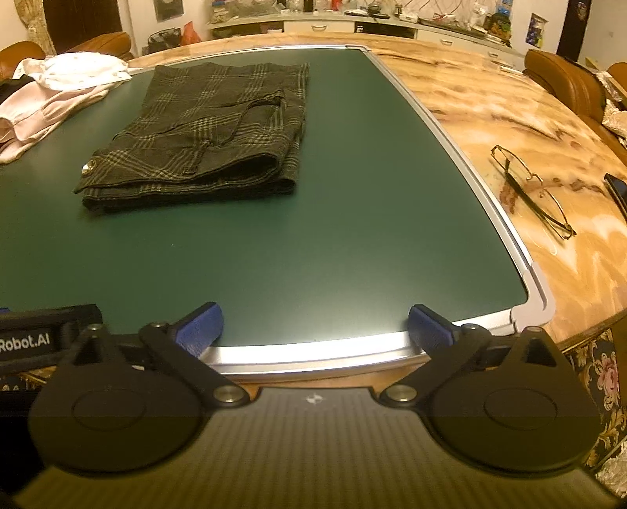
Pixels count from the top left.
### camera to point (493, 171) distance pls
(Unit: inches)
Approx. 10 inches.

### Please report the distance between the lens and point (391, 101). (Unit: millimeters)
Approx. 322 millimeters.

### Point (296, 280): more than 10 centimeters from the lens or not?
Yep.

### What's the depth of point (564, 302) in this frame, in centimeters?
Approx. 17 centimeters.

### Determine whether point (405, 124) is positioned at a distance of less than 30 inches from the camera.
Yep.

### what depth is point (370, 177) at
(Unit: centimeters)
Approx. 23 centimeters.

